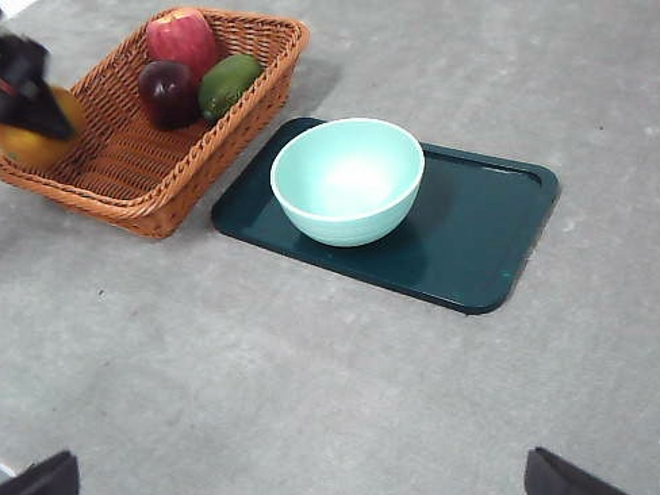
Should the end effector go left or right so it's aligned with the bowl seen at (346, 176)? Right.
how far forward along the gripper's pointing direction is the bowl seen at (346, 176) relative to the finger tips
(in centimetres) 43 centimetres.
